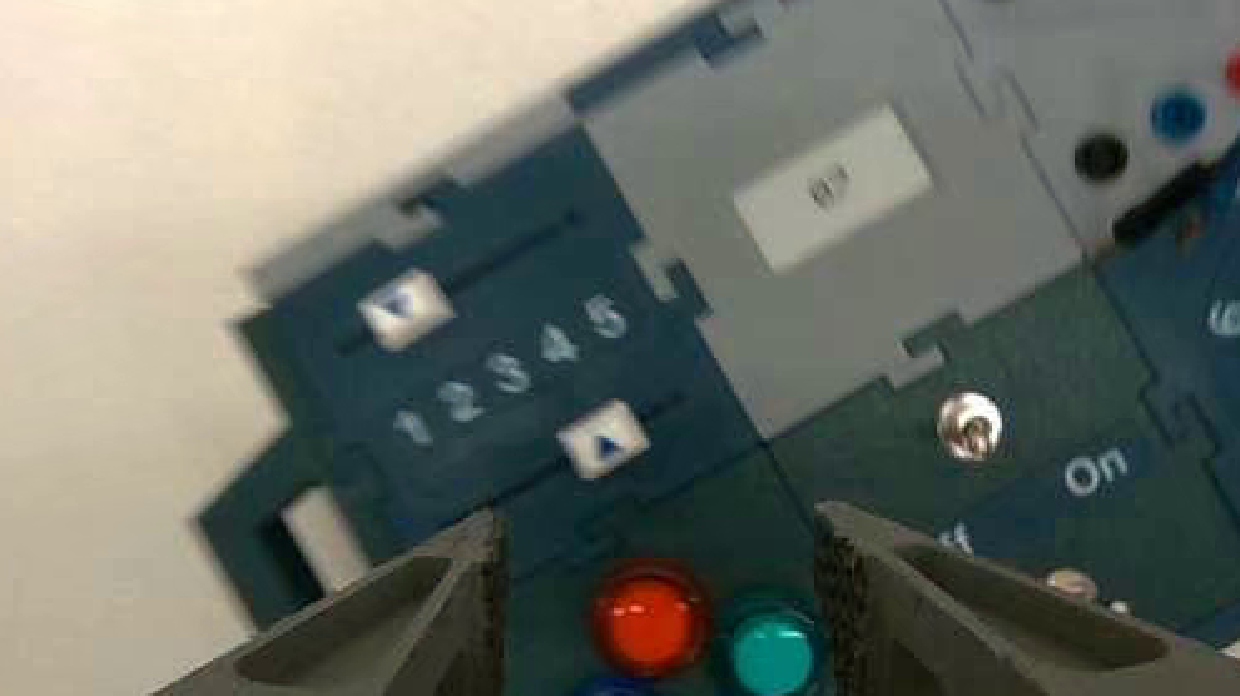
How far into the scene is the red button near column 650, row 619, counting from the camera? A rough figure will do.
~28 cm
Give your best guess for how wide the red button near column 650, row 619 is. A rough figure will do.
~3 cm
